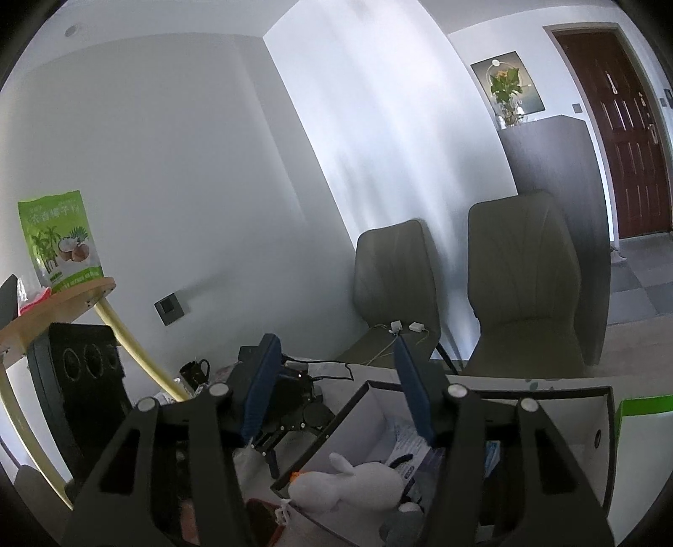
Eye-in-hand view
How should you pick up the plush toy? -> Gently, around its soft body
Determine the distance from the spot at (196,373) to the point at (192,78). Use a full sentence. -> The actual distance between the spot at (196,373) and the point at (192,78) is close to 121.4 cm.
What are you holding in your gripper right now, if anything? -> Nothing
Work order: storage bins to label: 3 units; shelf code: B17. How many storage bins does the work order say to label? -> 3 units
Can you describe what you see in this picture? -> Your open gripper is over a table with a box holding a white plush toy, with two chairs, pale walls and a dark red-brown door beyond.
